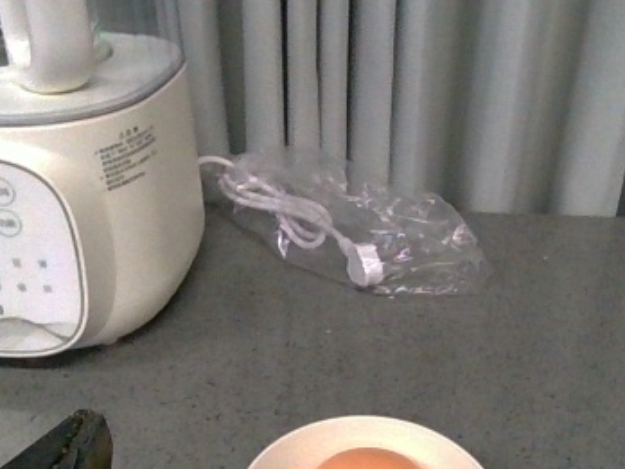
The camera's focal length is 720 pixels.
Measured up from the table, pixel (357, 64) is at thirteen centimetres.
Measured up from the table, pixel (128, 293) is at five centimetres.
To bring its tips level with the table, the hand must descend twenty-two centimetres.
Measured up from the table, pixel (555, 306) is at zero centimetres.
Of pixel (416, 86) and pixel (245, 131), pixel (245, 131) is lower.
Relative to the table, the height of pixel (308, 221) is two centimetres.
